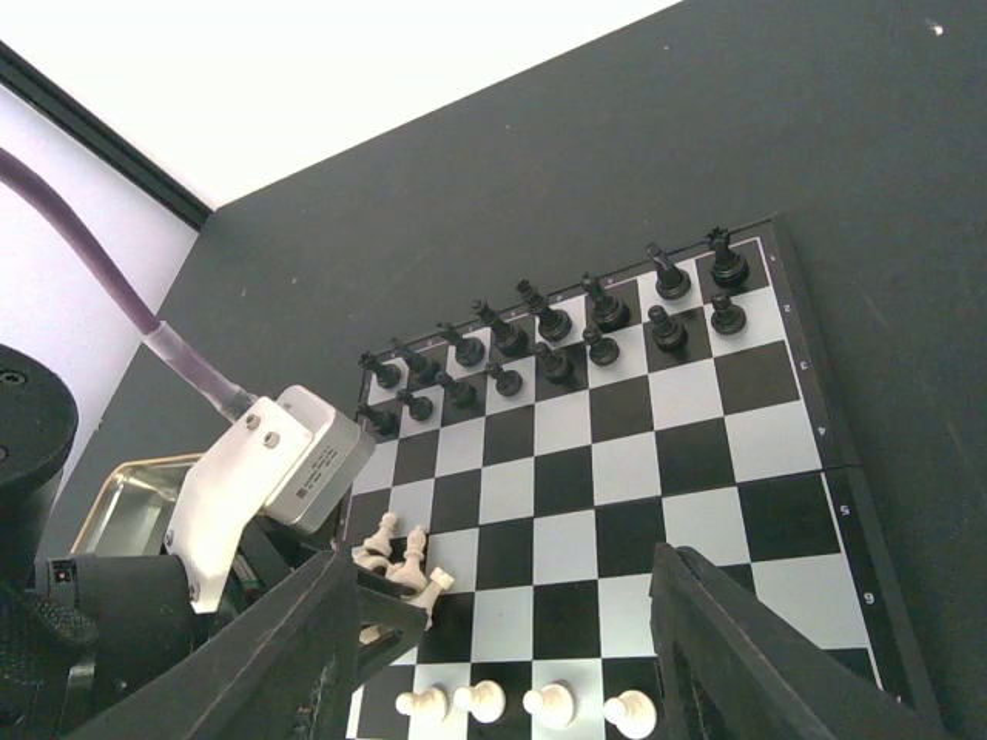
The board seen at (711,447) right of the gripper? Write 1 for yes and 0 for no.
1
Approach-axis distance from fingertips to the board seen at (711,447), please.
I'd say 15.1 centimeters.
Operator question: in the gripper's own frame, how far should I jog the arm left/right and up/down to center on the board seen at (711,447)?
Shift 9.2 centimeters to the right and 7.2 centimeters down.
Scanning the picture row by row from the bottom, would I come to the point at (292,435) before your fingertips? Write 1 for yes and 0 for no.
0.
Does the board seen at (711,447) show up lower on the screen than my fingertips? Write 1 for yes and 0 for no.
0.
